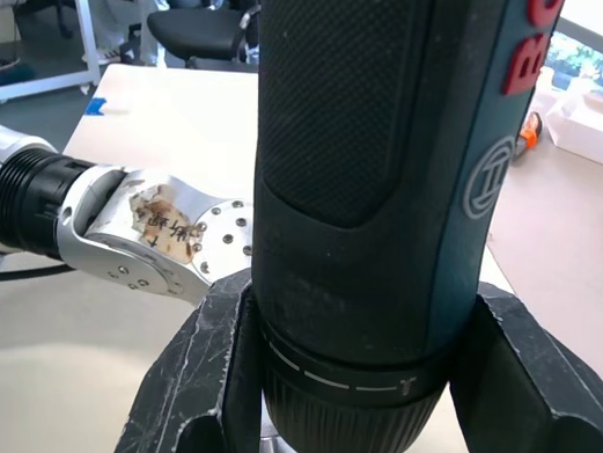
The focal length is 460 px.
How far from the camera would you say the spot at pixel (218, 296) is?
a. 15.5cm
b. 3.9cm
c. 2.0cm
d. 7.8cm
d
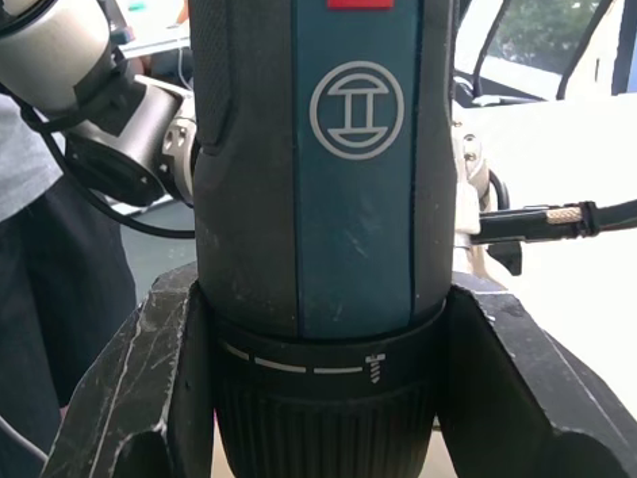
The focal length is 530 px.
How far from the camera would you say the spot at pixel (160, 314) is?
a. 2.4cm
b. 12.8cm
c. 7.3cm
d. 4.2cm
c
